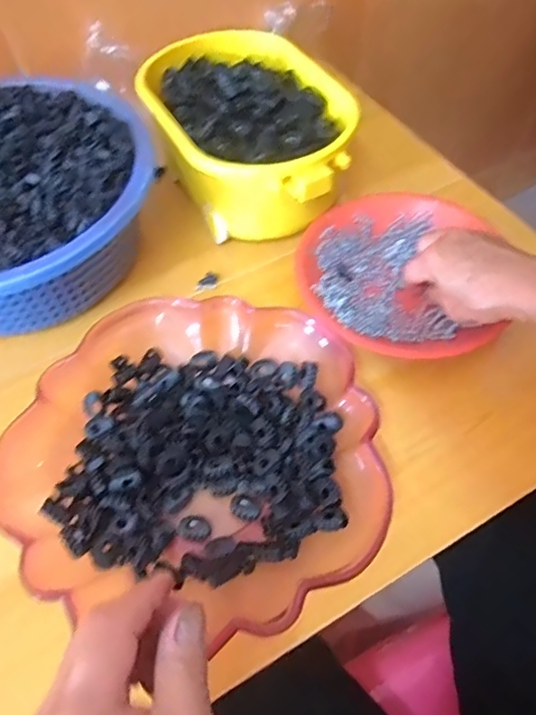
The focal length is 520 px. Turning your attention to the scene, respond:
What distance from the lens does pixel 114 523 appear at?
1.144ft

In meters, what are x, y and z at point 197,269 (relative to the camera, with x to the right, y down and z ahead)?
(-0.070, -0.087, 0.519)

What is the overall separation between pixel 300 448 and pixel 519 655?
0.931ft

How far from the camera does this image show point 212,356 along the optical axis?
0.421 meters

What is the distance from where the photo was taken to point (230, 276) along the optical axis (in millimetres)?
499

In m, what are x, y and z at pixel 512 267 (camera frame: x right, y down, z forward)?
(0.175, -0.064, 0.376)

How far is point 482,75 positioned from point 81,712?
1748 millimetres

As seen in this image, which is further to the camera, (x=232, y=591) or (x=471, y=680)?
(x=471, y=680)

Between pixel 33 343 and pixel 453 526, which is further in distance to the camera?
pixel 33 343

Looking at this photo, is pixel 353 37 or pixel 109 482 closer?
pixel 109 482

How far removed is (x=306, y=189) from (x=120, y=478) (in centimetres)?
27.3

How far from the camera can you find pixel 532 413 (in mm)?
406

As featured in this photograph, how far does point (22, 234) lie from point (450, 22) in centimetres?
149.6

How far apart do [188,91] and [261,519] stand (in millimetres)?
416

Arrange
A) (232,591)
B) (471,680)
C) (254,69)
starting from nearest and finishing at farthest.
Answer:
(232,591), (471,680), (254,69)

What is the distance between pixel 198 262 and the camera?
1.727 ft

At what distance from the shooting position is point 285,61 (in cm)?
54.2

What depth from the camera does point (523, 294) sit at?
364 millimetres

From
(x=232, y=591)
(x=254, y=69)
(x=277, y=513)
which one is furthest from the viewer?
(x=254, y=69)

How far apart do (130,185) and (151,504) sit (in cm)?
25.2

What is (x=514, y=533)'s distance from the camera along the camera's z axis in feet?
1.557

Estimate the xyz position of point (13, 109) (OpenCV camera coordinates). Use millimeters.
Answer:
(-230, -224, 474)

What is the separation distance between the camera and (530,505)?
46.9 cm
